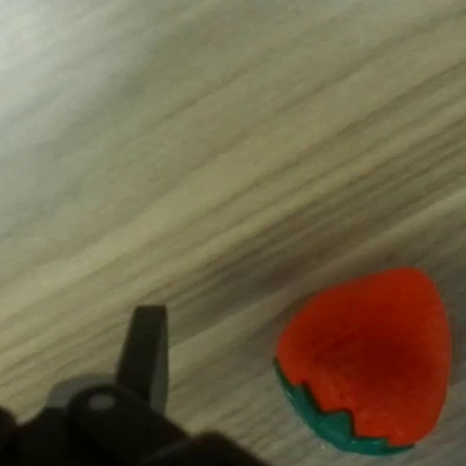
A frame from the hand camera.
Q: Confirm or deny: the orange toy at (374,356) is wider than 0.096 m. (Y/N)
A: N
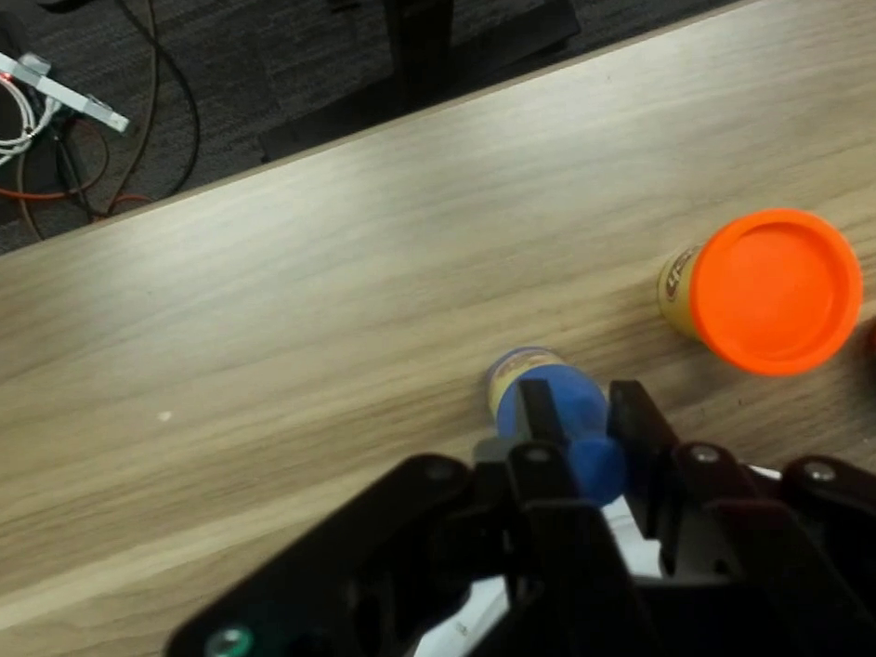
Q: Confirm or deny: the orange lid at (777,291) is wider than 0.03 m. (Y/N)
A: Y
